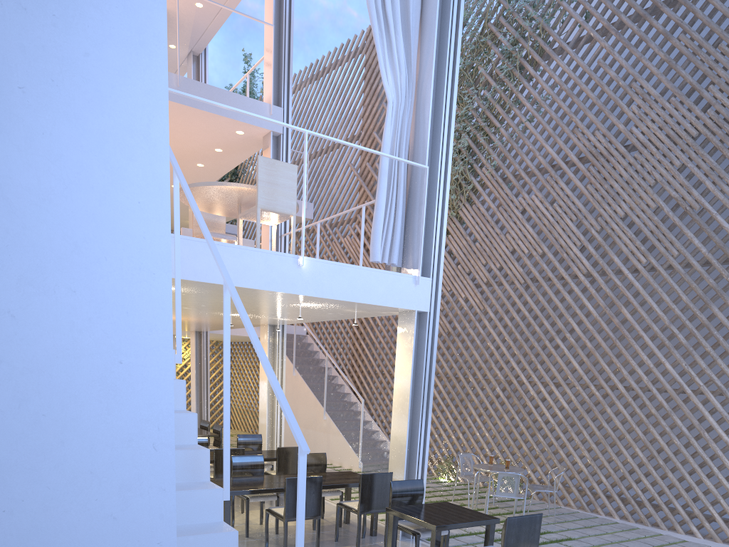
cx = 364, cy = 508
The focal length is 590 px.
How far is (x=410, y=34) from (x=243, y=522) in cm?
260

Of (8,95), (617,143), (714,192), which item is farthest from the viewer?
(617,143)

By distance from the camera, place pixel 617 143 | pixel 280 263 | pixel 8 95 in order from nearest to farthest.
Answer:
pixel 8 95 < pixel 280 263 < pixel 617 143

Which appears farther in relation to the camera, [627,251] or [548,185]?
[548,185]

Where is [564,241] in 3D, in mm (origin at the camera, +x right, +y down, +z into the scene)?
(1455, -1940, 4252)

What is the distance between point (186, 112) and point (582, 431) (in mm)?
3530

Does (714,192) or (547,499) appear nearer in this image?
(714,192)

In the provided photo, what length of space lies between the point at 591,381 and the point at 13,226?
428cm

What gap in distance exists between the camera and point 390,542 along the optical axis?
264 cm

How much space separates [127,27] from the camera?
518 mm

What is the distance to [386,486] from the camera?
9.85 feet

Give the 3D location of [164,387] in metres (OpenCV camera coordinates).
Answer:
(-0.21, -0.13, 0.60)

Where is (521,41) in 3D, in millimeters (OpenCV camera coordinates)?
(1164, -3464, 4343)

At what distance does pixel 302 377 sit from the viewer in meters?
6.15

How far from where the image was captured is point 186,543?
4.76 feet

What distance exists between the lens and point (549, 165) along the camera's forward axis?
4284 millimetres

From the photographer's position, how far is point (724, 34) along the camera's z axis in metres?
3.35

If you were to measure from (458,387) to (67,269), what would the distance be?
4.82m

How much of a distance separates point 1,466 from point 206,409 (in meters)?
5.99

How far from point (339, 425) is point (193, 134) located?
264cm

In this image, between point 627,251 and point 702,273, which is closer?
point 702,273

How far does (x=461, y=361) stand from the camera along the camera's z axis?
5097 mm

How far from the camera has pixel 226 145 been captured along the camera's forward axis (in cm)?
454
